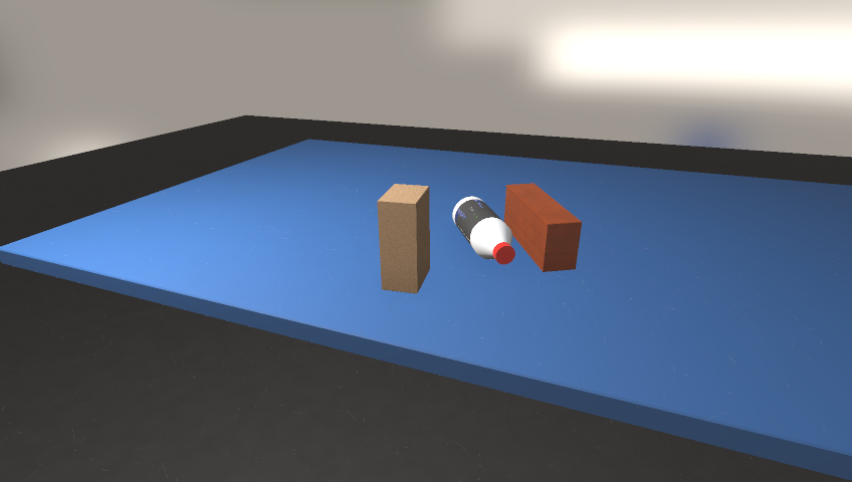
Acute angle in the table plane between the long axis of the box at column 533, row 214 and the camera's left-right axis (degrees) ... 81
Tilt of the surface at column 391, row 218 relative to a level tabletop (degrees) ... 90
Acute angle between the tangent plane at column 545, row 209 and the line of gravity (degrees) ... 90
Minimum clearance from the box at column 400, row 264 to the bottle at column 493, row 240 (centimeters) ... 7.2
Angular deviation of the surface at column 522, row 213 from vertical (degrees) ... 0
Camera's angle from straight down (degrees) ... 66
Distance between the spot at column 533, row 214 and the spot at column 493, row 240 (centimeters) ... 8.0
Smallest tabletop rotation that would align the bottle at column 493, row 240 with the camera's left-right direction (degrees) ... 78
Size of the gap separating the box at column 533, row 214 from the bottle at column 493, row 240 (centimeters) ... 3.0
